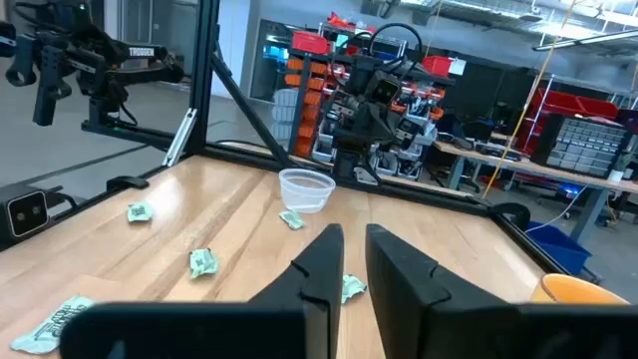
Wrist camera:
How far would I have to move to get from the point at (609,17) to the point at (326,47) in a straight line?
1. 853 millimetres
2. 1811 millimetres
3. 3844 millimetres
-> 3.
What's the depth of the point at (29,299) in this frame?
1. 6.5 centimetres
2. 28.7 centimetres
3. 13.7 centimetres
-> 2.
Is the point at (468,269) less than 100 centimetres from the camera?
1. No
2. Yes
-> 2.
